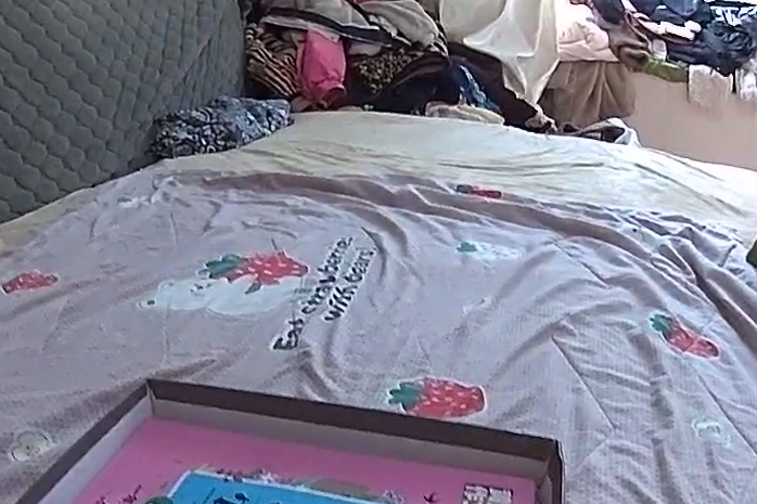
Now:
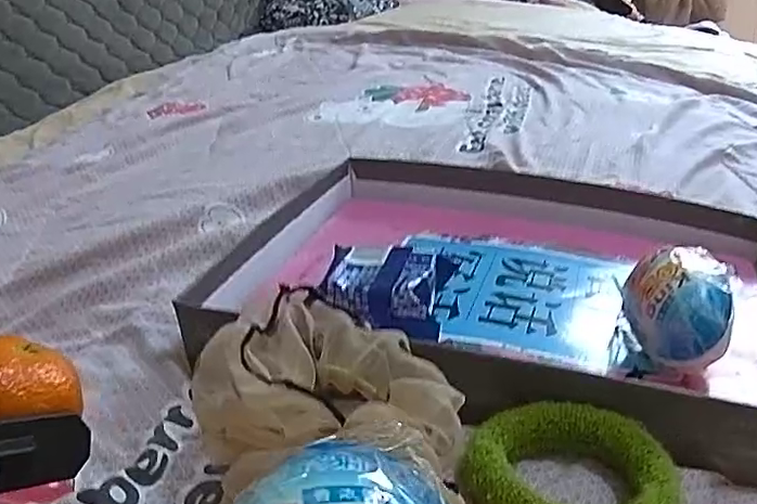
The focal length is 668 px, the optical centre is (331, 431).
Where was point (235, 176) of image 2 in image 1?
[56, 384]
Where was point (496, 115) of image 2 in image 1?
[324, 295]
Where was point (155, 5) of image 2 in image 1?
[41, 140]
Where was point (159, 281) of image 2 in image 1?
out of view
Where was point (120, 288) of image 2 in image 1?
out of view
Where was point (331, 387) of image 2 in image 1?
out of view
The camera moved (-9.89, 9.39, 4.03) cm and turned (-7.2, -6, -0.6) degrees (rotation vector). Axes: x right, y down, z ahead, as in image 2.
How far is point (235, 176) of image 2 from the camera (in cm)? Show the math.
In image 1: (56, 384)
Lens distortion: too large to triangulate
Depth by eye ≈ 49.9 cm
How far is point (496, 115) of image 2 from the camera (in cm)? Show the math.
In image 1: (324, 295)
Lens distortion: too large to triangulate
Depth by eye ≈ 58.5 cm
